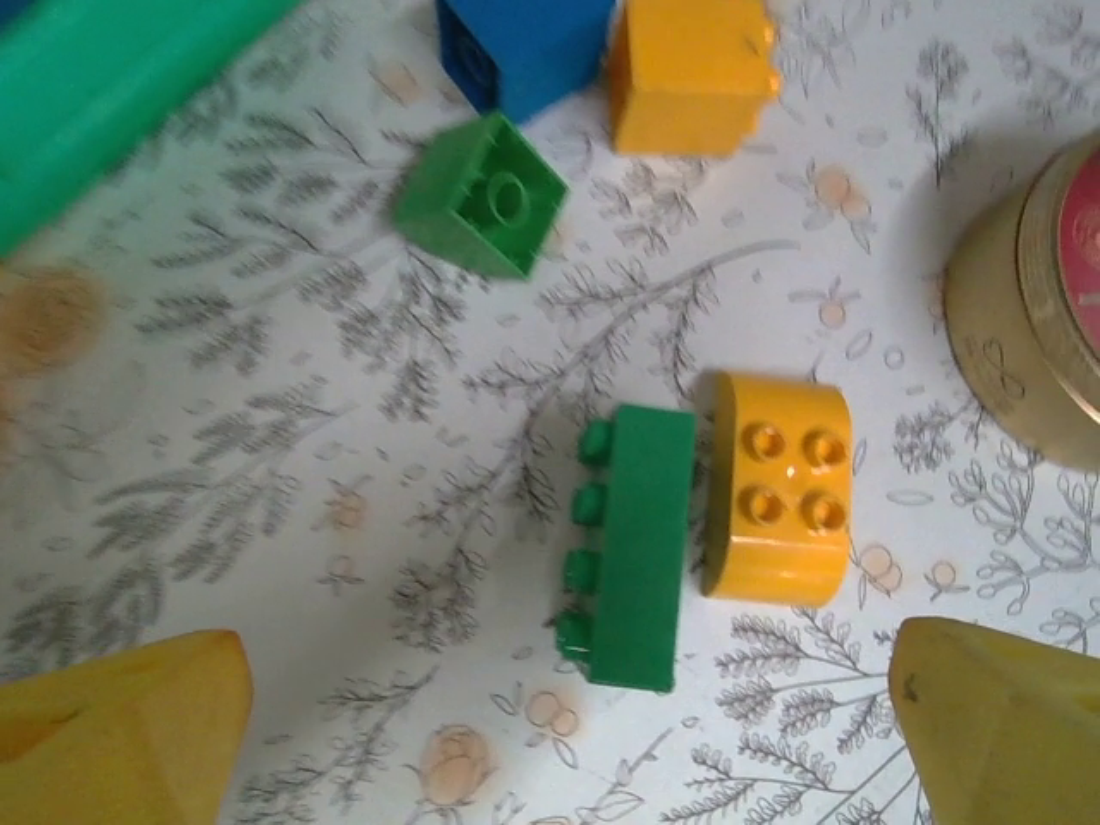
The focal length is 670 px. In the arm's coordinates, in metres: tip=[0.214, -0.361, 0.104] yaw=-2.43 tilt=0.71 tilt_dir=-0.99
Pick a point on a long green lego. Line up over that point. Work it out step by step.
Long green lego: at (628, 547)
Where the gripper would land: (531, 626)
Gap right in the picture ≈ 0.021 m
Gap up in the picture ≈ 0.018 m
Picture right, in the arm's axes = (cos(yaw), sin(yaw)) = (cos(-2.43), sin(-2.43)) = (-0.757, -0.653)
Picture up, in the arm's axes = (-sin(yaw), cos(yaw)) = (0.653, -0.757)
Move = gap right × picture right + gap up × picture up = 0.021 × (-0.757, -0.653) + 0.018 × (0.653, -0.757) = (-0.004, -0.027) m
Goal = tip + move = (0.214, -0.361) + (-0.004, -0.027) = (0.210, -0.388) m
Length of the move = √((-0.004)² + (-0.027)²) = 0.027 m
Already lined up (within 0.02 m)? 0.027 ≥ 0.02, so no
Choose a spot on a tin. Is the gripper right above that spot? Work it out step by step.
Tin: at (1032, 310)
Where the gripper would land: (531, 626)
Gap right in the picture ≈ 0.130 m
Gap up in the picture ≈ 0.078 m
Picture right, in the arm's axes = (cos(yaw), sin(yaw)) = (cos(-2.43), sin(-2.43)) = (-0.757, -0.653)
Picture up, in the arm's axes = (-sin(yaw), cos(yaw)) = (0.653, -0.757)
Move = gap right × picture right + gap up × picture up = 0.130 × (-0.757, -0.653) + 0.078 × (0.653, -0.757) = (-0.047, -0.144) m
Goal = tip + move = (0.214, -0.361) + (-0.047, -0.144) = (0.167, -0.505) m
Length of the move = √((-0.047)² + (-0.144)²) = 0.151 m
Lined up (within 0.02 m)? 0.151 ≥ 0.02, so no
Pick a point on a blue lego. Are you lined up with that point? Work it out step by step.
Blue lego: at (525, 42)
Where the gripper would land: (531, 626)
Gap right in the picture ≈ -0.003 m
Gap up in the picture ≈ 0.149 m
Picture right, in the arm's axes = (cos(yaw), sin(yaw)) = (cos(-2.43), sin(-2.43)) = (-0.757, -0.653)
Picture up, in the arm's axes = (-sin(yaw), cos(yaw)) = (0.653, -0.757)
Move = gap right × picture right + gap up × picture up = -0.003 × (-0.757, -0.653) + 0.149 × (0.653, -0.757) = (0.100, -0.111) m
Goal = tip + move = (0.214, -0.361) + (0.100, -0.111) = (0.314, -0.472) m
Length of the move = √(0.100² + (-0.111)²) = 0.149 m
Lined up (within 0.02 m)? 0.149 ≥ 0.02, so no
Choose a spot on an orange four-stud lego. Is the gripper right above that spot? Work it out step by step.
Orange four-stud lego: at (777, 487)
Where the gripper would land: (531, 626)
Gap right in the picture ≈ 0.061 m
Gap up in the picture ≈ 0.033 m
Picture right, in the arm's axes = (cos(yaw), sin(yaw)) = (cos(-2.43), sin(-2.43)) = (-0.757, -0.653)
Picture up, in the arm's axes = (-sin(yaw), cos(yaw)) = (0.653, -0.757)
Move = gap right × picture right + gap up × picture up = 0.061 × (-0.757, -0.653) + 0.033 × (0.653, -0.757) = (-0.025, -0.065) m
Goal = tip + move = (0.214, -0.361) + (-0.025, -0.065) = (0.189, -0.426) m
Length of the move = √((-0.025)² + (-0.065)²) = 0.070 m
Lined up (within 0.02 m)? 0.070 ≥ 0.02, so no
